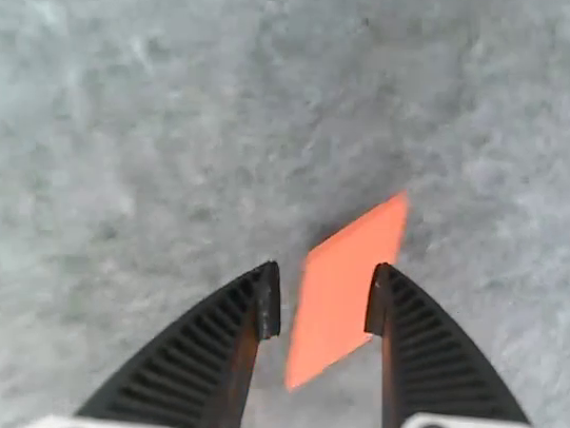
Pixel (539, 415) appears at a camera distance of 17.1 centimeters.
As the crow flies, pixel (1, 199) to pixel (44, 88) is 3.8 centimeters.
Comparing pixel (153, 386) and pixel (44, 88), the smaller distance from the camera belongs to pixel (153, 386).
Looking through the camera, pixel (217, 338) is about 10.1 centimeters away.
